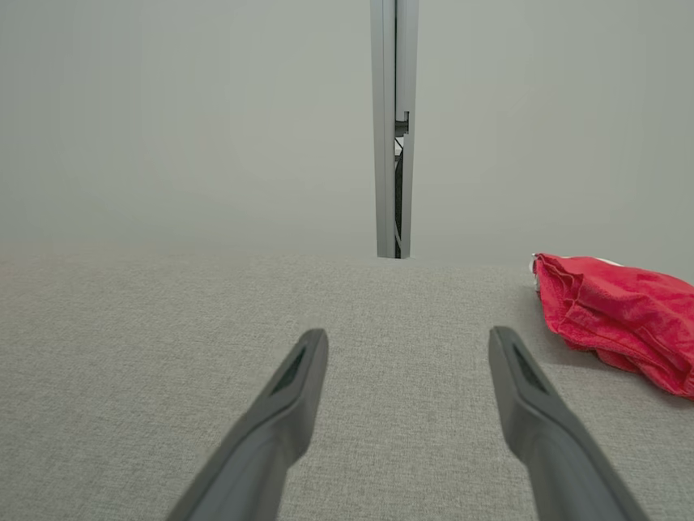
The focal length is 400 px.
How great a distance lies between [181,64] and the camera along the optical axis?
2.418 feet

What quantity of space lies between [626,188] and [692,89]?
16.9cm

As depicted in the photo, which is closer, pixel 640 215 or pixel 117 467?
pixel 117 467

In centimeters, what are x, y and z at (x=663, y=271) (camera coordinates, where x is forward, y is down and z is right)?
(67.7, 1.5, 59.5)

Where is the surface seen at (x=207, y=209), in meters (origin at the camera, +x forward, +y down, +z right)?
(0.836, -0.096, -0.268)

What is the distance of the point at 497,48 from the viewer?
2.047 feet

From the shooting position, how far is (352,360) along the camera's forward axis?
0.938ft

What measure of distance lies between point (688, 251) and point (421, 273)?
58.6 cm

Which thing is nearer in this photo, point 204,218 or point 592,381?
point 592,381

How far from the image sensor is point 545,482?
63mm

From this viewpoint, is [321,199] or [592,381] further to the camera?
[321,199]

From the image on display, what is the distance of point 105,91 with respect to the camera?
2.576 feet

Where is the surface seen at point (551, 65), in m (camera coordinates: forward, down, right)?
(0.612, -0.304, 0.317)

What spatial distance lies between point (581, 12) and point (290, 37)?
444mm

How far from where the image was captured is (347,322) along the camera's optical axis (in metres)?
0.332

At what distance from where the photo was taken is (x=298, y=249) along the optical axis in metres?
0.827

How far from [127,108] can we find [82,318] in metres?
0.557

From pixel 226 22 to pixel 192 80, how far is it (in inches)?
4.43

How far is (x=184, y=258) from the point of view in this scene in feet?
1.607

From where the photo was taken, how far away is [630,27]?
56.5 cm

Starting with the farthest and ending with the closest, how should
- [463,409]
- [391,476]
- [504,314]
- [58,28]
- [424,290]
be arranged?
[58,28]
[424,290]
[504,314]
[463,409]
[391,476]

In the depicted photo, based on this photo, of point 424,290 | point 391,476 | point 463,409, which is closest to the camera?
point 391,476

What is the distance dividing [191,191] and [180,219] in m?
0.066
